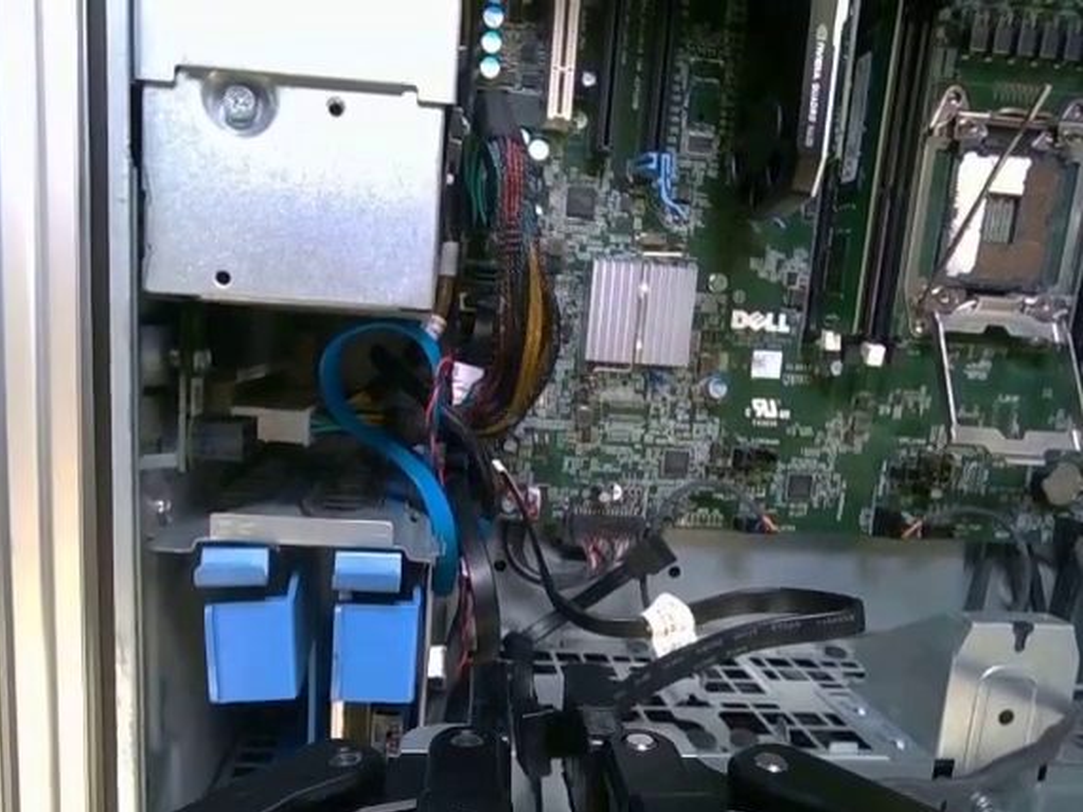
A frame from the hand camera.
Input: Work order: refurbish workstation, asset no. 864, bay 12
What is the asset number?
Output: 864
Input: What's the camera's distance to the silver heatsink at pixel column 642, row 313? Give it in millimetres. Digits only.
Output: 306
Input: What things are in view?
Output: Green circuit board, cables, metal box, silver heatsink, blue plastic parts, black gripper
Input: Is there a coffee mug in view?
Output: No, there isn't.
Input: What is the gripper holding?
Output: The gripper doesn't appear to be holding anything clearly.
